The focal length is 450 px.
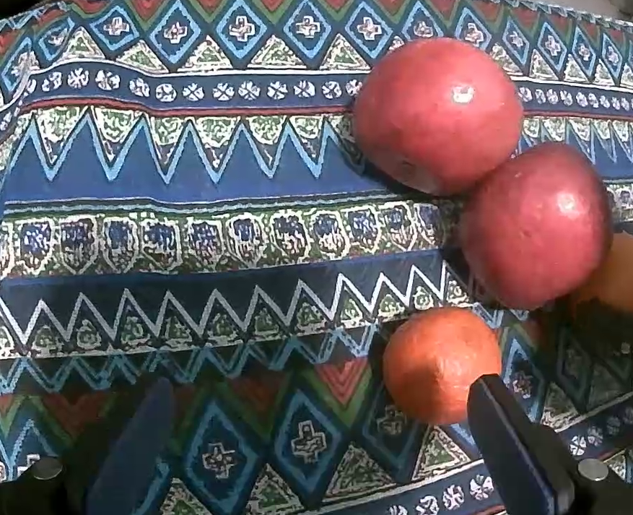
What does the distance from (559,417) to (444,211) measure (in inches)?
4.75

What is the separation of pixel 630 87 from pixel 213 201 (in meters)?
0.337

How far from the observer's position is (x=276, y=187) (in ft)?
0.652

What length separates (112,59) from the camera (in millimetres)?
182

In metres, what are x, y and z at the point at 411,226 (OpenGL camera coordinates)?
(0.046, 0.015, -0.209)

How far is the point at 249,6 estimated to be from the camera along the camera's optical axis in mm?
218

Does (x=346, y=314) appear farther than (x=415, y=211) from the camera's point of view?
No

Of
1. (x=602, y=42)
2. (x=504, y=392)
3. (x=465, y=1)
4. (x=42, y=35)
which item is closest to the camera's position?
(x=504, y=392)

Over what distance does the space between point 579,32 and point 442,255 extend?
233 millimetres

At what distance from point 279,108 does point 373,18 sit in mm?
88

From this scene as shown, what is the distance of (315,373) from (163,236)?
0.082 metres

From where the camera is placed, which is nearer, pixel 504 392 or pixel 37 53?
pixel 504 392

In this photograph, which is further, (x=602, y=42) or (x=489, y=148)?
(x=602, y=42)

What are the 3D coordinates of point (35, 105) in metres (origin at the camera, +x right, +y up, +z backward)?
(-0.126, 0.068, -0.161)

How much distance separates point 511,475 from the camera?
3.25 inches

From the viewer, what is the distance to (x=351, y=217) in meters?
0.203

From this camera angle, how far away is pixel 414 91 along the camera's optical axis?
16.1 cm

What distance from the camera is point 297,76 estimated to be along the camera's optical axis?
0.718ft

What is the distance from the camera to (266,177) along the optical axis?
0.199 meters

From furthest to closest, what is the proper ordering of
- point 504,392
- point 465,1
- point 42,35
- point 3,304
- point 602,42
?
point 602,42, point 465,1, point 42,35, point 3,304, point 504,392

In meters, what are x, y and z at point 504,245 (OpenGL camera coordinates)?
(0.074, 0.005, -0.162)

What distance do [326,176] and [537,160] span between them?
0.096 m

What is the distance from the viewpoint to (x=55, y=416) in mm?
131
